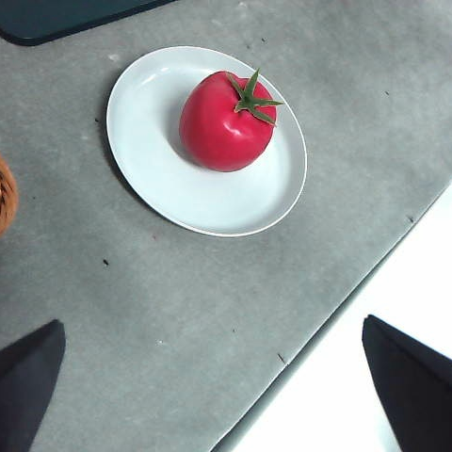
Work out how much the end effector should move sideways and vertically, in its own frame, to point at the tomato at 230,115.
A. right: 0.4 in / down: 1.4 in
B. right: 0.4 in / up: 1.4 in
B. right: 0.4 in / up: 1.4 in

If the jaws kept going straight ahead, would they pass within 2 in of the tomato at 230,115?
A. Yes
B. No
A. Yes

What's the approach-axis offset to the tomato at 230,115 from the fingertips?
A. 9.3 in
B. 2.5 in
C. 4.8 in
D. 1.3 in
A. 9.3 in

